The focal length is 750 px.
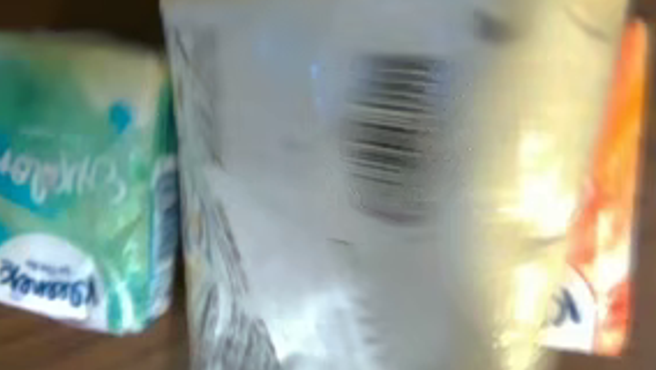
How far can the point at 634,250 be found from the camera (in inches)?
7.38

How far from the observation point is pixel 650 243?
0.186m

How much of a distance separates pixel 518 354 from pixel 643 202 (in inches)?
2.84

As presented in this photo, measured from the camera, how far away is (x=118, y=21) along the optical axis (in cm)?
20.9

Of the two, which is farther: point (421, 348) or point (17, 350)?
point (17, 350)

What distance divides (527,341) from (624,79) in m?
0.060

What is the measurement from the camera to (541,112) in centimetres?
12.6

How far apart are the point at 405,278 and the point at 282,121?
0.038 meters

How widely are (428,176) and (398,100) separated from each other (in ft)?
0.048

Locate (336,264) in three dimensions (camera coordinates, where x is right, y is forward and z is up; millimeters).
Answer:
(2, 144, -15)

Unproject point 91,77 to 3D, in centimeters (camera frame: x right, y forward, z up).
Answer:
(-5.6, 17.5, 2.5)

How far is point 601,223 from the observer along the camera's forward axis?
0.528 ft

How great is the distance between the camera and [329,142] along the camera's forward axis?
0.458 feet

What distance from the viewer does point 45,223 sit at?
18.4cm

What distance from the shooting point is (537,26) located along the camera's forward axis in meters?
0.123

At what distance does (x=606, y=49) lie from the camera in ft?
0.431

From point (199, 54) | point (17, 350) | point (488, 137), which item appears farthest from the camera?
point (17, 350)

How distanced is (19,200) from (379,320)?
0.322 feet

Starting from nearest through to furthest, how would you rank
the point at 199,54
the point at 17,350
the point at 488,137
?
1. the point at 488,137
2. the point at 199,54
3. the point at 17,350

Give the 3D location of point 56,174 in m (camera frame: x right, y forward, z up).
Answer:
(-0.066, 0.181, 0.003)

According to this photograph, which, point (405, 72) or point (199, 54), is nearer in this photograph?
point (405, 72)

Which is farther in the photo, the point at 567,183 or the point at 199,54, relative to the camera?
the point at 199,54

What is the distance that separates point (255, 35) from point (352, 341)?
6.2 cm
